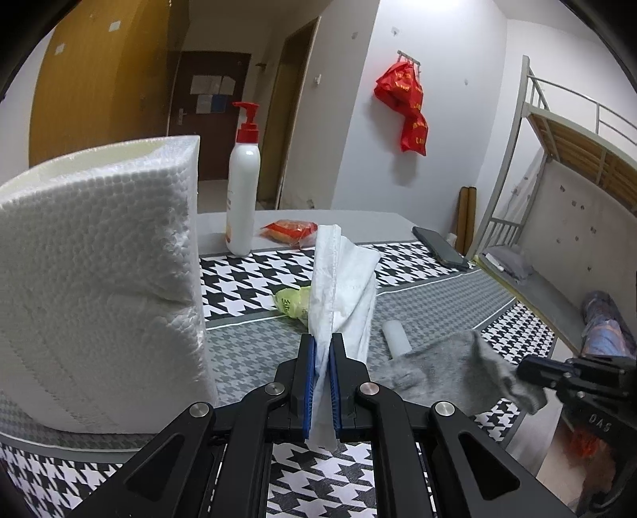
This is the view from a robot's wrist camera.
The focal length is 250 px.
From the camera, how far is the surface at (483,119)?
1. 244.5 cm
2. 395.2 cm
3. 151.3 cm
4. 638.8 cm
3
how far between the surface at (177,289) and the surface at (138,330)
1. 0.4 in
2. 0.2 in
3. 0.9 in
3
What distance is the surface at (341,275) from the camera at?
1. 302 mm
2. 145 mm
2
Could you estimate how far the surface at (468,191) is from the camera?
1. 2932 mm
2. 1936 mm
2
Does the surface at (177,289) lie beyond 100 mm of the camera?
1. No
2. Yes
1
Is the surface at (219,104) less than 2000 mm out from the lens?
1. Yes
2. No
2
